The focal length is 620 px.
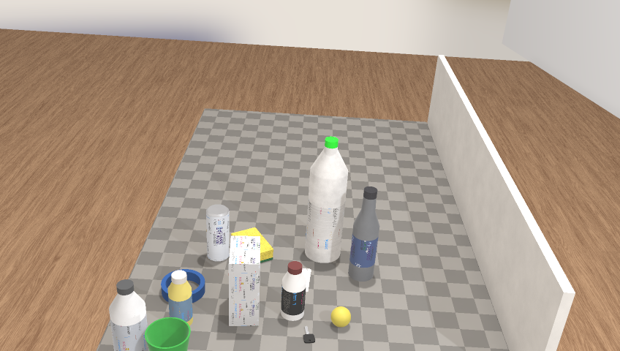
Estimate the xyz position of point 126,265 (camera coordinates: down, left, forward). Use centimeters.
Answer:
(38.9, 79.5, 268.5)

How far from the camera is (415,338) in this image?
1.289 m

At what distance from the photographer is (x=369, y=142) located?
212.4cm

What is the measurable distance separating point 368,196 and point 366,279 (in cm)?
21.8

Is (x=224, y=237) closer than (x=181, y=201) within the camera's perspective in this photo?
Yes

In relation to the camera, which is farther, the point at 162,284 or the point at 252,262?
the point at 162,284

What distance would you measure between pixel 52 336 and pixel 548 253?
186.1 centimetres

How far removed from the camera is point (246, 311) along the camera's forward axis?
1275mm

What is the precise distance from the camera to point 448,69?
2061 mm

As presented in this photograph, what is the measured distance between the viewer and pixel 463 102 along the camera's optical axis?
1801 millimetres

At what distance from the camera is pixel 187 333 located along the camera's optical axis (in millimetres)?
1177

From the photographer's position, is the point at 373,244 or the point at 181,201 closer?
the point at 373,244

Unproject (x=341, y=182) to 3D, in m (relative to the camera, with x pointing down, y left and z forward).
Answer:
(0.016, -0.072, 1.408)

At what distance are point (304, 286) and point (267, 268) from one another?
0.666 feet

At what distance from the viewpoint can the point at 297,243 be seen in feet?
5.141

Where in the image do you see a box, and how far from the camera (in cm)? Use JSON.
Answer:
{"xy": [244, 281], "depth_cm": 123.7}

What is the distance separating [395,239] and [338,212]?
0.790 feet

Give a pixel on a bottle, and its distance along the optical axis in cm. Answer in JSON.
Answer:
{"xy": [293, 292], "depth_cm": 128.0}

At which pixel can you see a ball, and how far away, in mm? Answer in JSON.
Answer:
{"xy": [341, 316], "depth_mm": 1283}

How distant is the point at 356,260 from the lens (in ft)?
4.676
